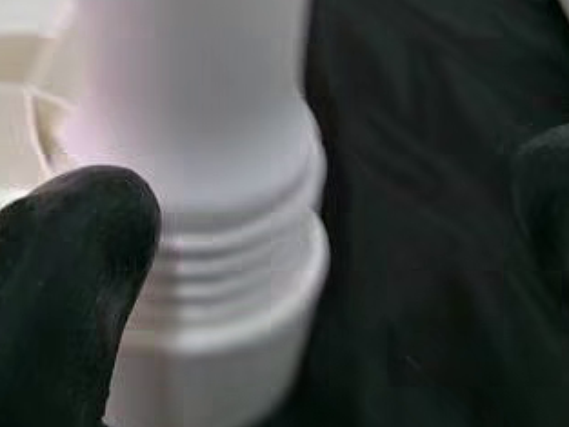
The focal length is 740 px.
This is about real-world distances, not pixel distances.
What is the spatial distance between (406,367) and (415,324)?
0.013 meters

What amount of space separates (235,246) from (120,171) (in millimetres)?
32

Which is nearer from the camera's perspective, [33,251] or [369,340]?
[33,251]

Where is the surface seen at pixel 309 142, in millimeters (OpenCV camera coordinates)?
(5, -13, 135)

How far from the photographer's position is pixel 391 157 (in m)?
0.245

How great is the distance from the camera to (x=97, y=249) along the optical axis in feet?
0.257

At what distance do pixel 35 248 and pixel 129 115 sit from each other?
0.042m

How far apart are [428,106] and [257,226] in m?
0.164

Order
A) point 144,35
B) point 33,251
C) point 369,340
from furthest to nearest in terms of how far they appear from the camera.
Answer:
1. point 369,340
2. point 144,35
3. point 33,251

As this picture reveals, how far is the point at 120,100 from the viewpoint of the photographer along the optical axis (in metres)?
0.110

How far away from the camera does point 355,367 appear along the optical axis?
0.179 meters

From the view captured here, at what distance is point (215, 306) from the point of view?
0.129 metres

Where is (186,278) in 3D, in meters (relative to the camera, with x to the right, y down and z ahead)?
(-0.016, 0.010, 0.123)

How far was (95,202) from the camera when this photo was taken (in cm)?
8.5

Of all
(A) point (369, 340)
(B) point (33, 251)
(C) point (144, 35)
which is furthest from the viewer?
(A) point (369, 340)

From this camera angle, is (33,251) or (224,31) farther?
(224,31)

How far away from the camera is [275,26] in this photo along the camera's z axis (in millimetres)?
108

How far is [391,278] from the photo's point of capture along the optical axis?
0.200m

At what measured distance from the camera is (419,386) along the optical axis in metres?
0.176

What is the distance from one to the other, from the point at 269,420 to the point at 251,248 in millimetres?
55

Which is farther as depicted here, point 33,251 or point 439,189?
point 439,189

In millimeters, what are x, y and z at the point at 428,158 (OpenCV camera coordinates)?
(48, -19, 246)

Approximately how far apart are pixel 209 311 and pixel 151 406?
25 mm
